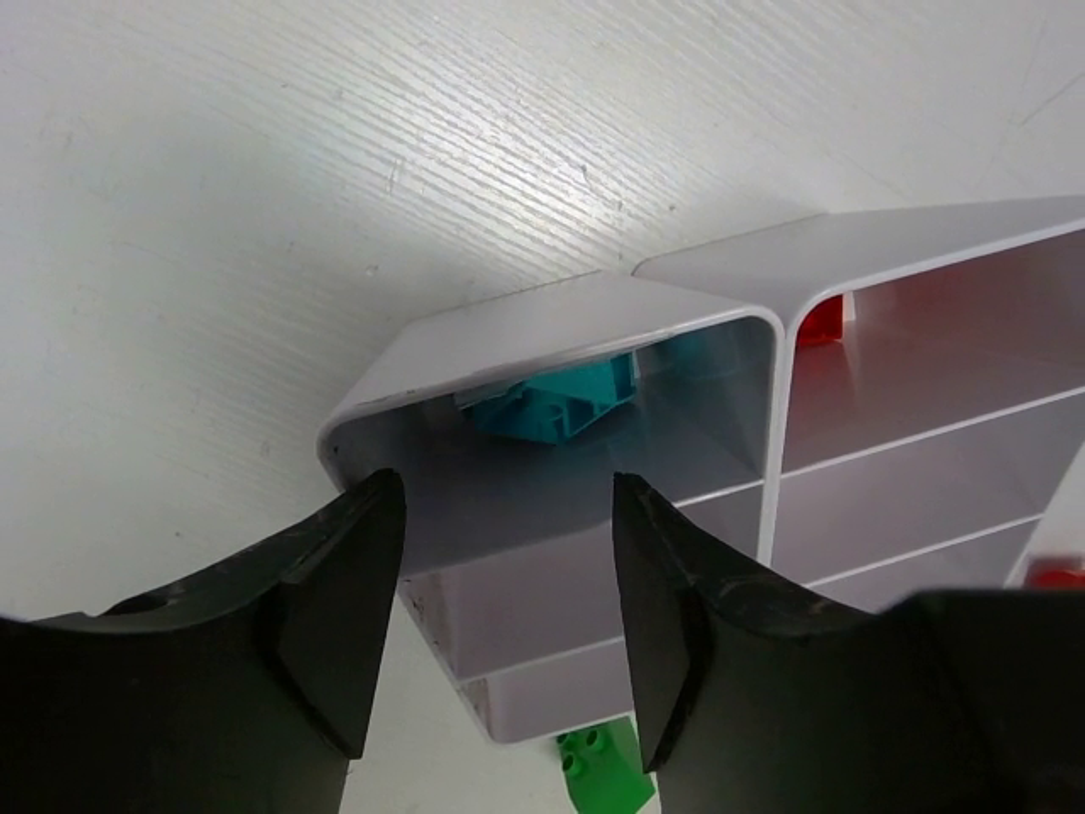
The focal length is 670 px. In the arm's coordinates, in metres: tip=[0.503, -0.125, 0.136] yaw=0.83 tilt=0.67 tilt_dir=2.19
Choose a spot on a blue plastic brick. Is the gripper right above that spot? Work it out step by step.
Blue plastic brick: at (548, 407)
Going straight down, the gripper lands at: (483, 424)
Error right in the picture ~ 0.019 m
Error up in the picture ~ 0.008 m
Picture right, in the arm's axes = (cos(yaw), sin(yaw)) = (cos(0.83), sin(0.83)) = (0.675, 0.738)
Picture up, in the arm's axes = (-sin(yaw), cos(yaw)) = (-0.738, 0.675)
Move = error right * picture right + error up * picture up = 0.019 * (0.675, 0.738) + 0.008 * (-0.738, 0.675) = (0.007, 0.019) m
New position = tip + move = (0.503, -0.125) + (0.007, 0.019) = (0.510, -0.106) m
Distance to move = sqrt(0.007**2 + 0.019**2) = 0.02025 m
Lined up (within 0.02 m)? 0.02025 >= 0.02, so no
